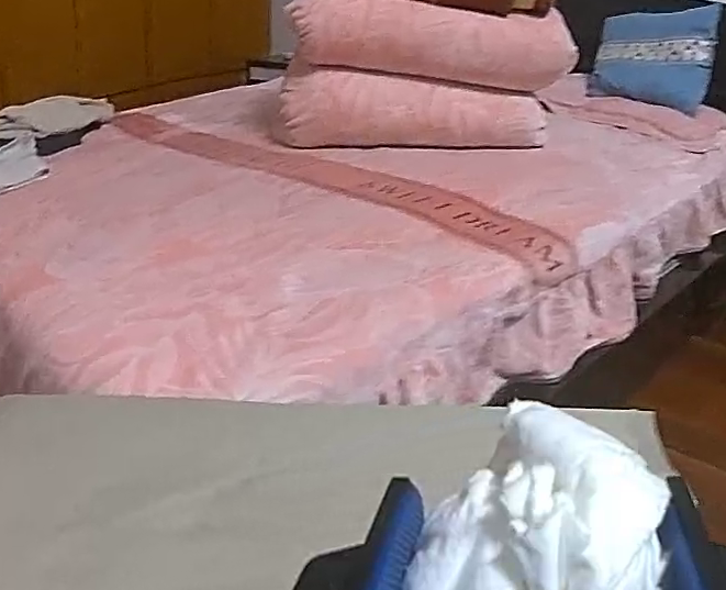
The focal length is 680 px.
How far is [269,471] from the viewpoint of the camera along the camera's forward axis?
477mm

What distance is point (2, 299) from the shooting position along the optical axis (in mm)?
895

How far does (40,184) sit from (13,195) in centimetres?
7.8

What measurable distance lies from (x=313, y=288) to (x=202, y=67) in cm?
292.8

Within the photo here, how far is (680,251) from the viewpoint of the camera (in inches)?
52.52

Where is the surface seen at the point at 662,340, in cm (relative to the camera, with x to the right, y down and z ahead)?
(65.4, 9.7, 137.9)

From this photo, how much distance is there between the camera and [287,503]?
1.464 ft

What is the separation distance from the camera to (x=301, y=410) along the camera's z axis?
0.541 metres

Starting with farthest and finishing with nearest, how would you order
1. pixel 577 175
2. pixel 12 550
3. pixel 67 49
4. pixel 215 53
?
pixel 215 53
pixel 67 49
pixel 577 175
pixel 12 550

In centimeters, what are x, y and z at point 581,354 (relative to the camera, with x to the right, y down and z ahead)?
(35.3, 9.6, 105.3)

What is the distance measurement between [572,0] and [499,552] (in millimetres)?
2462

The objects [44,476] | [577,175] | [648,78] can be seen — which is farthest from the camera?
[648,78]

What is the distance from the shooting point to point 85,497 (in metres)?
0.454

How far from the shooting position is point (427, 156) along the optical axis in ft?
4.564

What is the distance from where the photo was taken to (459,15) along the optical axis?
1.349 m

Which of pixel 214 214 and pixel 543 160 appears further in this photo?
pixel 543 160

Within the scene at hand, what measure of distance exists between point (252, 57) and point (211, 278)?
9.863 ft

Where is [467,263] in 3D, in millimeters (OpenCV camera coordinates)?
(146, -45, 941)

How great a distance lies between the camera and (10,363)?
84.2 centimetres

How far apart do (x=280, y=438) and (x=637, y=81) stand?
1.745 metres

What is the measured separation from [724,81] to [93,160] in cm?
182.5

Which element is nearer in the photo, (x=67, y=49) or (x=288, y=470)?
(x=288, y=470)

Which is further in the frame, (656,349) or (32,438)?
(656,349)
